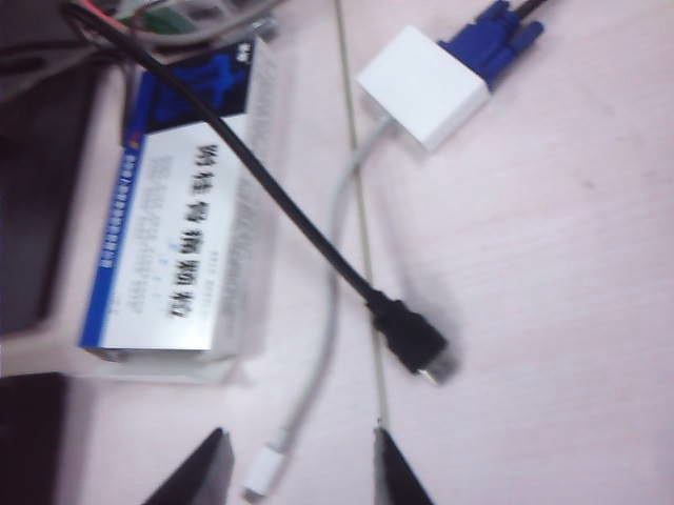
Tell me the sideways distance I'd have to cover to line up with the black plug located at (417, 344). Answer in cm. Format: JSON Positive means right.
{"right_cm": 3.8}

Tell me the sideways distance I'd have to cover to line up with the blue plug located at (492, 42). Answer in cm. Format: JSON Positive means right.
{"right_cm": 7.5}

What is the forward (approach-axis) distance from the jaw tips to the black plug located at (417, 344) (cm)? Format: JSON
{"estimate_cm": 8.9}

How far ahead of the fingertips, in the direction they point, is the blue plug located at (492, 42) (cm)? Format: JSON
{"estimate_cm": 17.6}

